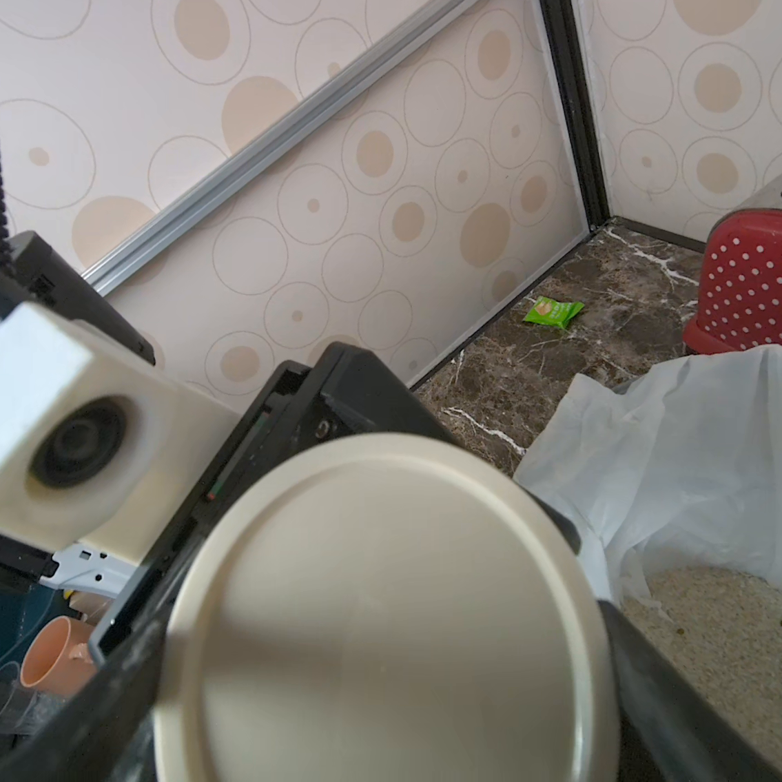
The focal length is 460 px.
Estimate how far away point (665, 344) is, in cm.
62.8
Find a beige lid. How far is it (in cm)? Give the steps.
Pixel: (388, 636)
Endpoints: (175, 608), (597, 608)
Apparent size = 597 − 175 = 422 px
True size ≈ 7.8 cm
Distance = focal length × true size / apparent size = 460 × 7.8 / 422 = 8.5 cm
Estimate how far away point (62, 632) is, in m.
0.702
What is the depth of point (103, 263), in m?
0.558
